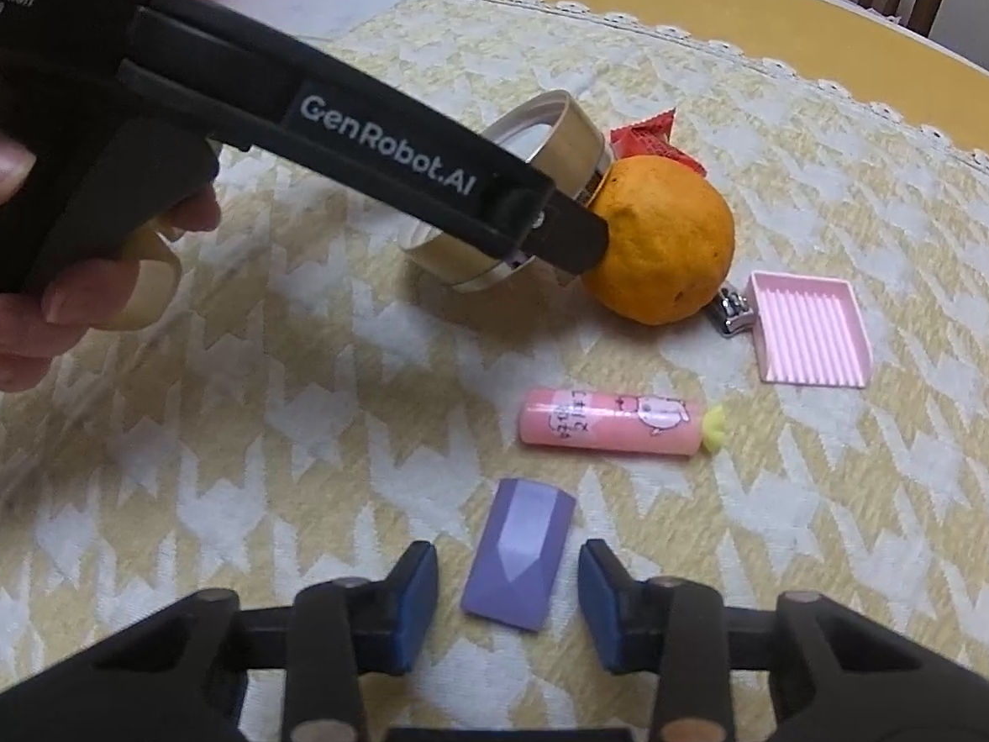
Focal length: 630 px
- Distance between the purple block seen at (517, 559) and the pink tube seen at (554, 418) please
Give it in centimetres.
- 4.3 centimeters
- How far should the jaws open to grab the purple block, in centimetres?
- 2.2 centimeters
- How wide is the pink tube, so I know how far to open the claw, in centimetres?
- 1.6 centimeters
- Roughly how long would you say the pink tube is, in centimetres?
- 5.3 centimeters
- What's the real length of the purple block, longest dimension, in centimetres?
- 3.9 centimeters
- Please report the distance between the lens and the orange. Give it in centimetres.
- 17.4 centimeters
